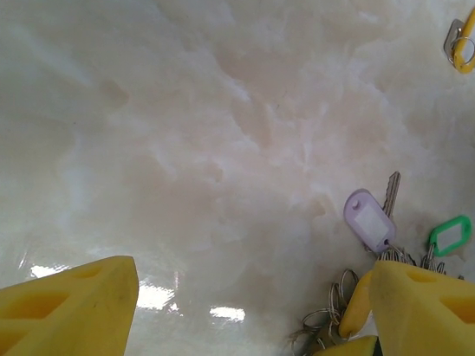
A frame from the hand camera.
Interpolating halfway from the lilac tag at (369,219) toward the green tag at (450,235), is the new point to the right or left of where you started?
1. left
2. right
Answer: 2. right
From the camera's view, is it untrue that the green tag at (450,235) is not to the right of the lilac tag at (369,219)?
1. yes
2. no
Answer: 1. yes
